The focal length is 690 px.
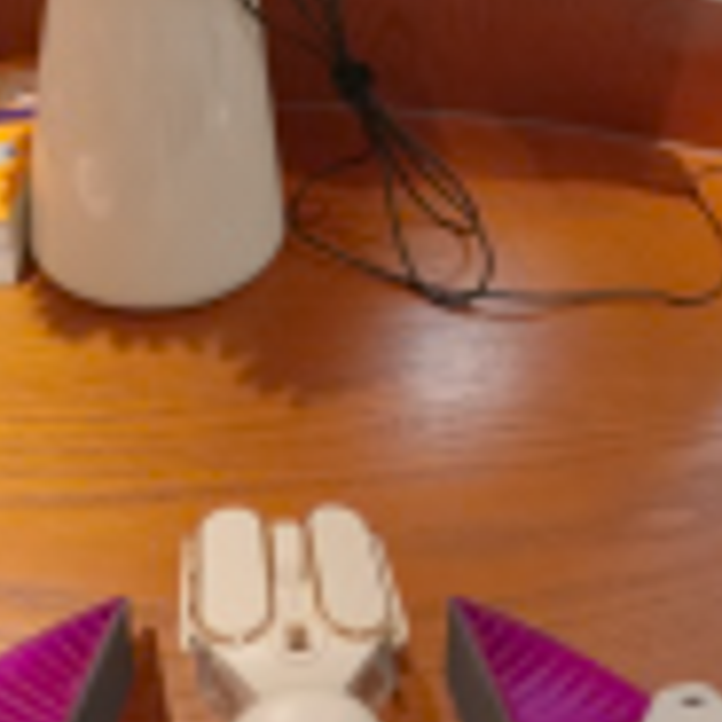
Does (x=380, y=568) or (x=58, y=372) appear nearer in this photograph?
(x=380, y=568)

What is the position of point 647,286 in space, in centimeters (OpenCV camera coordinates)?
(17.1, -4.3, 38.2)

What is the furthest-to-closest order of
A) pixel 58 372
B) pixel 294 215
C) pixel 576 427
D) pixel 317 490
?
pixel 294 215, pixel 576 427, pixel 58 372, pixel 317 490

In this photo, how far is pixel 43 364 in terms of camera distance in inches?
10.66

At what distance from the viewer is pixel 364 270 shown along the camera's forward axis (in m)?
0.350

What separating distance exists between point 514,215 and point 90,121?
0.261 m

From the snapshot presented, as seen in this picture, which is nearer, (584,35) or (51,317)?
(51,317)

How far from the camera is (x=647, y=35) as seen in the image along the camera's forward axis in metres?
0.486

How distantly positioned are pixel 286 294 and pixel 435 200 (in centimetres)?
13.5

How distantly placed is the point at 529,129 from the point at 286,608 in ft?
1.479

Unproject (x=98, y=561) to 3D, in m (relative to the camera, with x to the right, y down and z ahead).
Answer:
(-0.087, 0.068, 0.212)

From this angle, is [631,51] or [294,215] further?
[631,51]

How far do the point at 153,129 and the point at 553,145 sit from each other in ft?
1.146

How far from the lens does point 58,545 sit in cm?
21.3

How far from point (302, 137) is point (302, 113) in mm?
40

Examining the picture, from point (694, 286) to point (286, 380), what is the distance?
0.269 meters

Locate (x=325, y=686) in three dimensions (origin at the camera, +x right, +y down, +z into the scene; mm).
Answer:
(-7, 83, 162)

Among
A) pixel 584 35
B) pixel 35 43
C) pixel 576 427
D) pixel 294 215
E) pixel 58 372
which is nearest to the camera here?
pixel 58 372

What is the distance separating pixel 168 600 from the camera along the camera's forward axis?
20.8 cm

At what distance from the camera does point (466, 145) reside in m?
0.478

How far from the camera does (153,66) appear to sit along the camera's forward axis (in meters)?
0.241

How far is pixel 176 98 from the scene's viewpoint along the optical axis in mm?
252

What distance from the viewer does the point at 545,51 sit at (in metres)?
0.486
